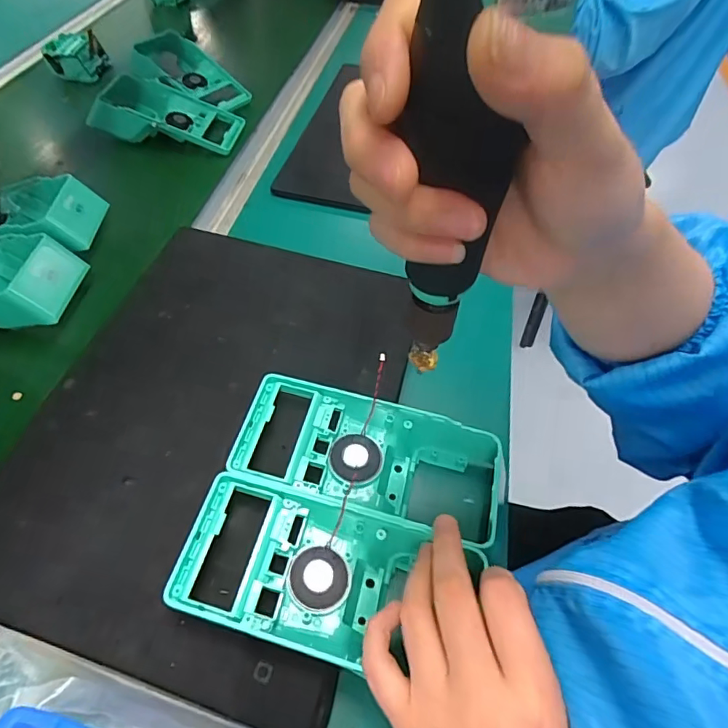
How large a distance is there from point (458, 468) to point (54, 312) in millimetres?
360

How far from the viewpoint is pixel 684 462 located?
1.111 feet

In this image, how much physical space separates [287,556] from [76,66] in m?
0.767

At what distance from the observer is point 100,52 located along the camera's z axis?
71.3 cm

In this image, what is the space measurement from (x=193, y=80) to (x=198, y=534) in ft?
2.099

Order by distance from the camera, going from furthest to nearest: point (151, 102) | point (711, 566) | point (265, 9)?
point (265, 9), point (151, 102), point (711, 566)

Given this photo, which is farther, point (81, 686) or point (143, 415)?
point (143, 415)

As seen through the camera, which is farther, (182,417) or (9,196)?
(9,196)

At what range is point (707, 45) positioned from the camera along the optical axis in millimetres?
918

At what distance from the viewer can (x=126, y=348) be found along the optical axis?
385 millimetres

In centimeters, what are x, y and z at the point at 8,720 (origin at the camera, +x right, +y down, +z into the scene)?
(-16.6, 16.5, 22.4)

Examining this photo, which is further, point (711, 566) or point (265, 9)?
point (265, 9)

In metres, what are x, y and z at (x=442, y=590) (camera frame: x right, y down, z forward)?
(0.037, 0.111, 0.252)

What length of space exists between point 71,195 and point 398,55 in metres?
0.446

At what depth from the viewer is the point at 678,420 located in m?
0.302

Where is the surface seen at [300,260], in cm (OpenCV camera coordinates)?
(-6.1, -9.7, 45.5)

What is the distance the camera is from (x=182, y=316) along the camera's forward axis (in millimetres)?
407

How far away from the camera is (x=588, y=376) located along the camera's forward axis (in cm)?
28.9

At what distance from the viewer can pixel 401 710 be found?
0.787 ft

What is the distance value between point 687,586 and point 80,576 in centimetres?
31.9

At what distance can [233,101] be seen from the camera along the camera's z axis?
663mm

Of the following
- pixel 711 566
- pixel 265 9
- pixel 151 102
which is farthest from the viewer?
pixel 265 9

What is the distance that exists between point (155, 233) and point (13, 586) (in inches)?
14.08
